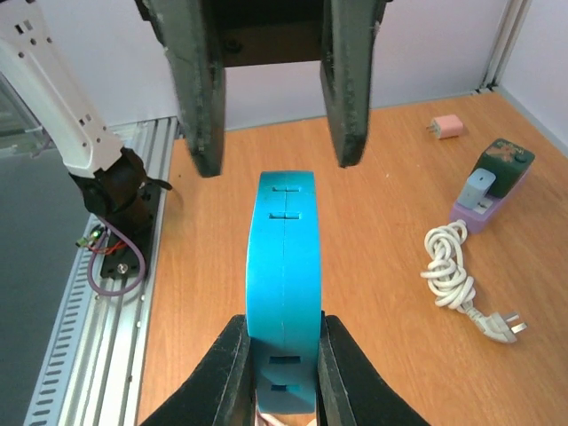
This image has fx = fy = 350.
> the depth at the surface at (409, 163)? Report lengths in cm. Format: JSON
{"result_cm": 62.2}
> How far does the camera sit from the surface at (478, 39)? Report lengths in cm. Format: JSON
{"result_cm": 73.0}
> Need depth of the surface at (149, 313) from the camera. Report lengths in cm. Format: JSON
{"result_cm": 47.5}
